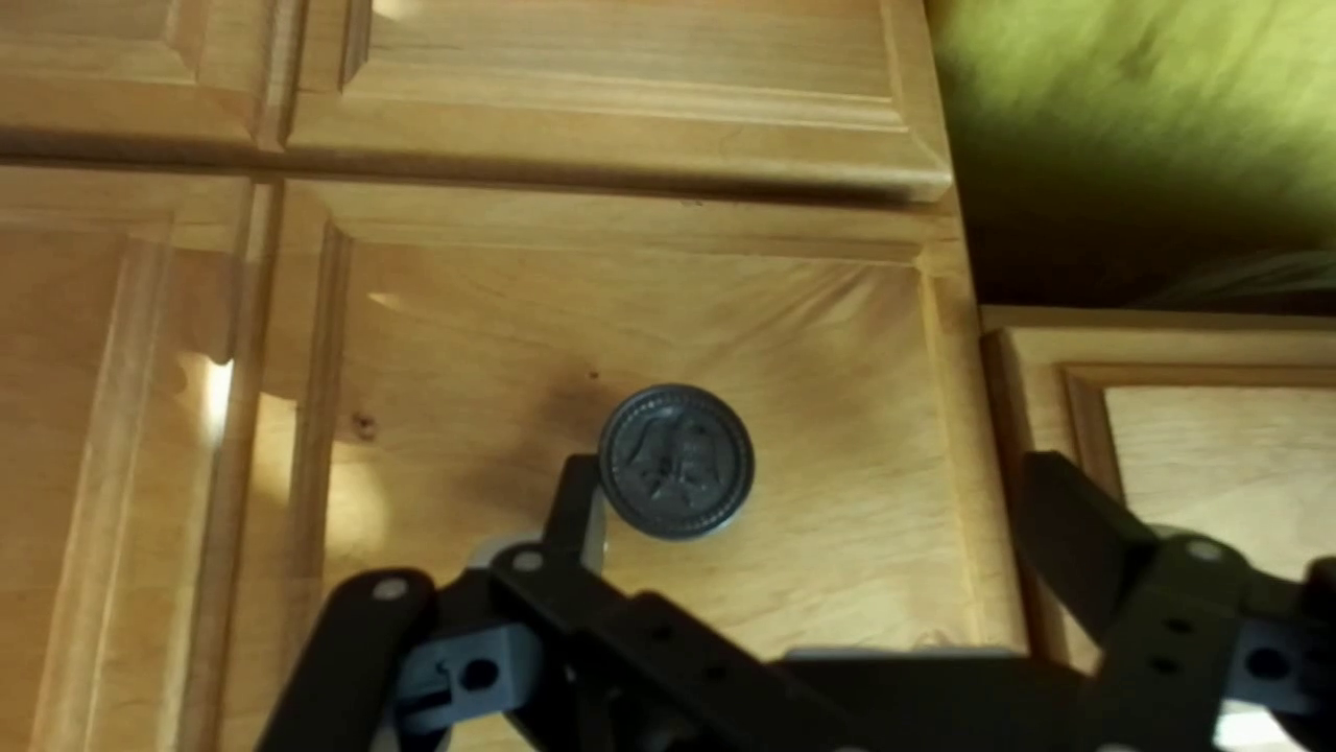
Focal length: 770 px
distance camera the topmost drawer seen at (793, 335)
18.3 centimetres
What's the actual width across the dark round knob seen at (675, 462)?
3.1 centimetres
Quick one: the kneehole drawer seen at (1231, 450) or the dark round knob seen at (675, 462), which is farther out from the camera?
The kneehole drawer
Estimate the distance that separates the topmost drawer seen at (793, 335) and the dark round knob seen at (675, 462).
5.1 centimetres
